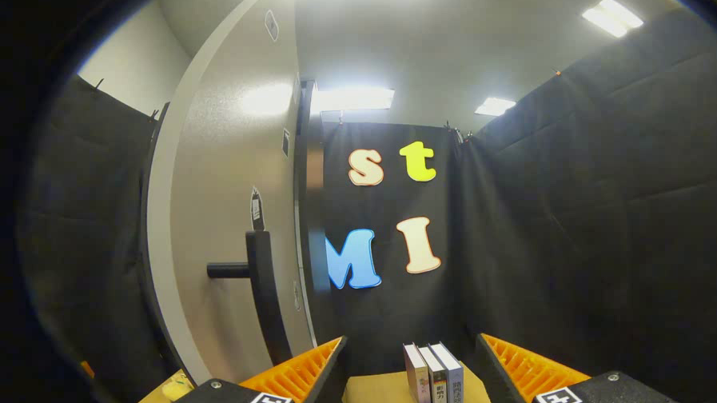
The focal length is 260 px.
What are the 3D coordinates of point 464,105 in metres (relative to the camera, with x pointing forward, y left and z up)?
(2.751, -1.210, 1.368)

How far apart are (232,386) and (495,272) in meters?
1.147

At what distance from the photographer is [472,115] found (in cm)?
291.4

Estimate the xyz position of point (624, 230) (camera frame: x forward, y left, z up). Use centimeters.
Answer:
(40.0, -69.1, -6.6)

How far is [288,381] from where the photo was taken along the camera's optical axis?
85mm

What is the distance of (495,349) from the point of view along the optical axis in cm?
10.0

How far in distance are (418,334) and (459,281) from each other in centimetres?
34.6

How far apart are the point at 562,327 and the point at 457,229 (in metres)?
0.732

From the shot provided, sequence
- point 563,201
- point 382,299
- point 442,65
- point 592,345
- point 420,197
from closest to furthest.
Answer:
point 592,345 → point 563,201 → point 382,299 → point 420,197 → point 442,65

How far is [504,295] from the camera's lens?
0.878m

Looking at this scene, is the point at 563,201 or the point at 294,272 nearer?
the point at 294,272

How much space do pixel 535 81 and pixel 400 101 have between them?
1593 mm

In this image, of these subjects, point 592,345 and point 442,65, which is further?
point 442,65

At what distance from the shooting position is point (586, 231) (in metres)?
0.546

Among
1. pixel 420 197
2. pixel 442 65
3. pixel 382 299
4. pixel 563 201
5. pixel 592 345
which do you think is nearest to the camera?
pixel 592 345

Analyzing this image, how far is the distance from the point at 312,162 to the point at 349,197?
739 mm

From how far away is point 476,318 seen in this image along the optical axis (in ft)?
3.081

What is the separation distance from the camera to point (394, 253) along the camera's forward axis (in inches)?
45.25

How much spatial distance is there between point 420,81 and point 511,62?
99.9 cm

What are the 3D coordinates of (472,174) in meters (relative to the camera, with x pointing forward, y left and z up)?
(1.259, -0.590, 0.171)

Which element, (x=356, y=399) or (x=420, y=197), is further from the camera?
(x=420, y=197)

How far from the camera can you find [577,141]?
58.4 cm

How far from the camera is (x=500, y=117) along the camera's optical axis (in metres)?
1.035
